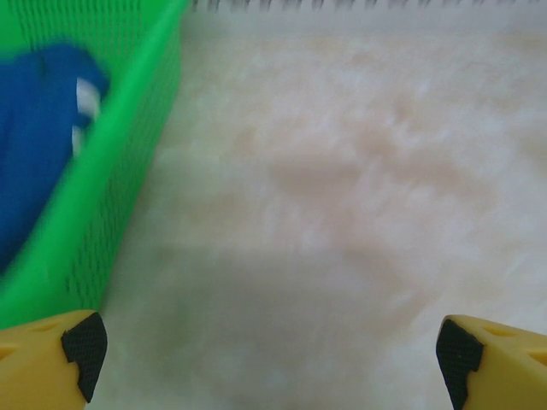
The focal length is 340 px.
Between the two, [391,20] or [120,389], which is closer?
[120,389]

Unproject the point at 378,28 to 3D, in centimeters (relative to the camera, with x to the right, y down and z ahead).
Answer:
(13.2, -21.5, 39.9)

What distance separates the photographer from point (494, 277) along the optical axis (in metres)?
0.204

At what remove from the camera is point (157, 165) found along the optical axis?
0.913 feet

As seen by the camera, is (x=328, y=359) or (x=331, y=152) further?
(x=331, y=152)

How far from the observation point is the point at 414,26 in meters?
0.395

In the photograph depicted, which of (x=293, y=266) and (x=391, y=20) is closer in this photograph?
(x=293, y=266)

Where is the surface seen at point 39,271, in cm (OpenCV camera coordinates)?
(-7.5, 2.1, 11.0)

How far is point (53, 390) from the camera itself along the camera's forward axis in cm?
7.4

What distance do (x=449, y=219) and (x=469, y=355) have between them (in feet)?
0.561

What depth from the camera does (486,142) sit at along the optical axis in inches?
10.93

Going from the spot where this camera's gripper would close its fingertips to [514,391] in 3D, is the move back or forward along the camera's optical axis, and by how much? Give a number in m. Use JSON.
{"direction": "back", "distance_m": 0.027}

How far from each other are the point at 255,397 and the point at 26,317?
0.113 metres

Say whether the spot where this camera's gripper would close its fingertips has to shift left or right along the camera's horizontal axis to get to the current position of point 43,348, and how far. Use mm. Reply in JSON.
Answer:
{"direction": "left", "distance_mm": 49}

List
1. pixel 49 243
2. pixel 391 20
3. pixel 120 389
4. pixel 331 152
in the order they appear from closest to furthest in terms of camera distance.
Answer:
pixel 49 243
pixel 120 389
pixel 331 152
pixel 391 20

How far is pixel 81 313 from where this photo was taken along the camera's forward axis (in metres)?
0.087

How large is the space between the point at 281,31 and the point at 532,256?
347mm

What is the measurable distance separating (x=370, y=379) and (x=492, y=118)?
25.6cm

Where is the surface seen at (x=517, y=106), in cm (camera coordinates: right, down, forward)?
(23.0, -9.4, 30.6)

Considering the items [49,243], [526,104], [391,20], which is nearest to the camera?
[49,243]

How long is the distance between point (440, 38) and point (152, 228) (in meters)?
0.385

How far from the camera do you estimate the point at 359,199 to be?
246 mm

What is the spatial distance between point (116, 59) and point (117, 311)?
297 mm

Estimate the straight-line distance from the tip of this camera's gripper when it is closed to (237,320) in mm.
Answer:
107

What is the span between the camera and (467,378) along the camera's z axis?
0.081 m

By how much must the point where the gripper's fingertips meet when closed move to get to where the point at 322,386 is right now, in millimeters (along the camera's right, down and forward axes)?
(27, 57, 78)

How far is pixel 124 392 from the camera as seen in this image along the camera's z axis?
0.174 meters
